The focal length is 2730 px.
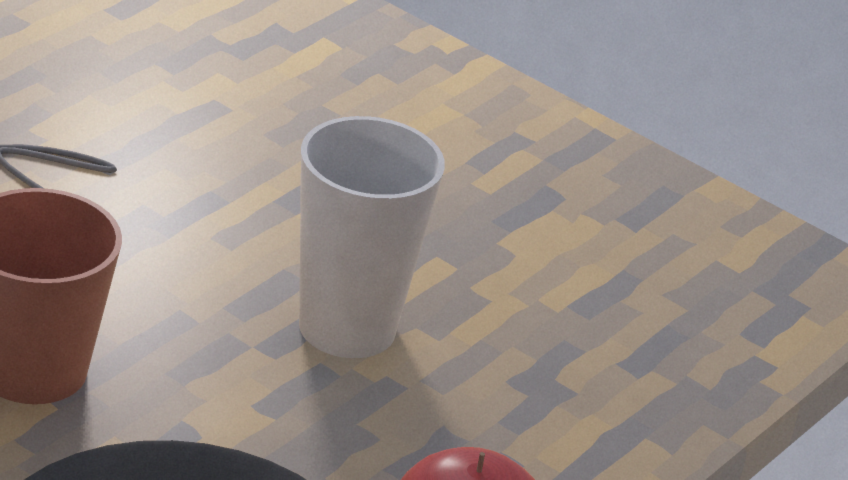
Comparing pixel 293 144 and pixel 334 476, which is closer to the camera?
pixel 334 476

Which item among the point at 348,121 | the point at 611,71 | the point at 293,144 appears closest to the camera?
the point at 348,121

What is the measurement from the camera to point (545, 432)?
1379 mm

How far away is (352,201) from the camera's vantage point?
4.390 feet

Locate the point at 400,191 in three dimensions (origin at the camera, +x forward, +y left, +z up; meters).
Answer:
(1.405, 0.012, 0.025)

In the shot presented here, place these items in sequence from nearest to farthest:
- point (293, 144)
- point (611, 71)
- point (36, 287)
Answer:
point (36, 287), point (293, 144), point (611, 71)

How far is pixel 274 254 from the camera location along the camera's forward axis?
1.471m

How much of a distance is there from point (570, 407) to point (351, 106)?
286 millimetres

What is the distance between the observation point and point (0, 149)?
4.955 feet

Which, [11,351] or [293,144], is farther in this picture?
[293,144]

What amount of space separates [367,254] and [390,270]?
0.018 m

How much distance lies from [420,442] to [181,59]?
0.360 metres

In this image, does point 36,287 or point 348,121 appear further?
point 348,121

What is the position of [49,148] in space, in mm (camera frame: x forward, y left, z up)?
(1518, 208, 51)

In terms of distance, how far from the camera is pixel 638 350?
144.5 centimetres

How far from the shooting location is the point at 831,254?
154.3 cm

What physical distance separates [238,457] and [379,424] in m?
0.095

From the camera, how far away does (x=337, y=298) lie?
4.531ft

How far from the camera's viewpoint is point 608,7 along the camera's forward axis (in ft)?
10.289

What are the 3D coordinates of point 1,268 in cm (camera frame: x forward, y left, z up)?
(135.5, 20.9, -1.4)

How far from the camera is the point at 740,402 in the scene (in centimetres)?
142.0

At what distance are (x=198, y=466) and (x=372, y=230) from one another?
149 millimetres

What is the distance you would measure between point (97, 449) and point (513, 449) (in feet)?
0.698
